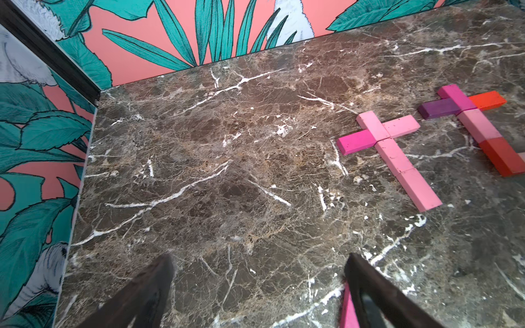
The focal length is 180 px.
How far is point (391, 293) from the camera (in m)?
0.067
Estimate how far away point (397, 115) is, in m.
0.368
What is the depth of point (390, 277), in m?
0.252
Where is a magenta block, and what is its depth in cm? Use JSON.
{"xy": [359, 140], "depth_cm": 33.3}
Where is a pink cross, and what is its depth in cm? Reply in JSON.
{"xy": [378, 133], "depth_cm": 33.5}
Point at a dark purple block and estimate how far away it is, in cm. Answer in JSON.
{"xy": [442, 107], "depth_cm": 35.1}
